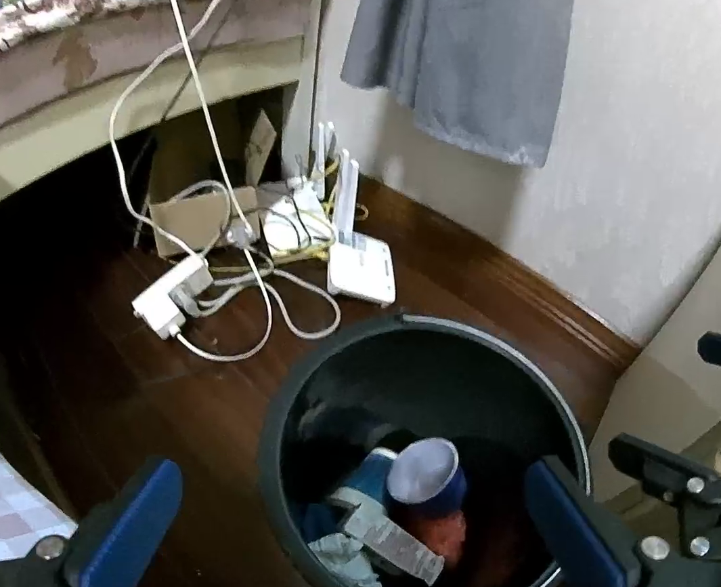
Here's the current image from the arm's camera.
1. what's the real distance the blue paper cup located at x=429, y=476 to the white router located at x=361, y=269
Reply in plain English.
About 38.1 cm, straight-line.
2. Could you estimate how far the cardboard box located at x=199, y=218 is from the camera? Reply in plain English.
I'd say 67.3 cm.
3. Measured from the camera, is the white router located at x=361, y=269 farther than the blue paper cup located at x=429, y=476? Return a boolean.
true
4. Determine the distance from the white power strip located at x=172, y=296 to the grey cloth located at x=463, y=15. Reply in plain English.
Estimated: 54.7 cm.
5. Which is the more faraway one, the grey cloth located at x=463, y=15 or the spot at x=240, y=147? Reply in plain English.
The spot at x=240, y=147 is further.
